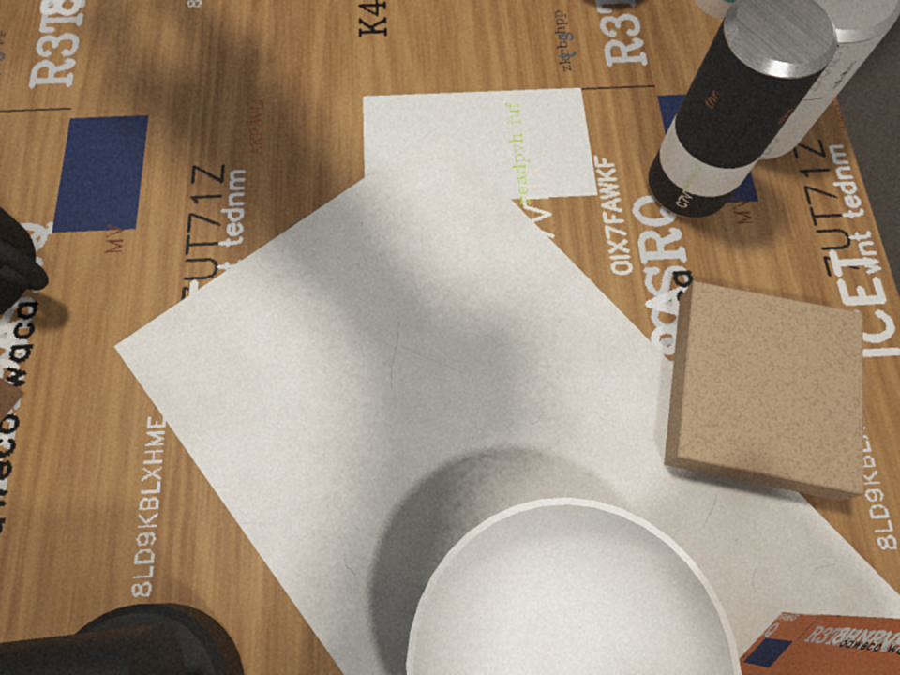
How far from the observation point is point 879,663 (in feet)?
0.814

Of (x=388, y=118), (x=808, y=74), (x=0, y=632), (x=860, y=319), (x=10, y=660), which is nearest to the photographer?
(x=10, y=660)

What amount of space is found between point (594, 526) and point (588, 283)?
0.152m

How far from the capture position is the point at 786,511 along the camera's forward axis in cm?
37.2

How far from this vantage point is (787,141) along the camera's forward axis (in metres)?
0.431

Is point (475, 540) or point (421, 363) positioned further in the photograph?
point (421, 363)

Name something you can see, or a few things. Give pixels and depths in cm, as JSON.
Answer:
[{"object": "box", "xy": [768, 392], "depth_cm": 36.9}]

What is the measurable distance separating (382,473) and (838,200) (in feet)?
1.104

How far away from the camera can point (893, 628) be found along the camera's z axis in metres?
0.260

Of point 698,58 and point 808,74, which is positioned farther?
point 698,58

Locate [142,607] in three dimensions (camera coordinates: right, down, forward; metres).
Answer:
(-0.144, 0.126, 0.322)

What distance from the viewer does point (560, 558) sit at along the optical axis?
0.349m

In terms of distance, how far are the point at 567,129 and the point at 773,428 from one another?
229 mm

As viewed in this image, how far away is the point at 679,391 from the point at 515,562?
12.9 cm

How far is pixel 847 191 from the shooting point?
1.460 feet

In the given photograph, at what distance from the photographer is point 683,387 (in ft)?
1.214

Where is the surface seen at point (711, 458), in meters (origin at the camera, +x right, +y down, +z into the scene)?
(0.135, 0.063, 0.356)

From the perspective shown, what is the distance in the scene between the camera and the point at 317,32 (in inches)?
19.07
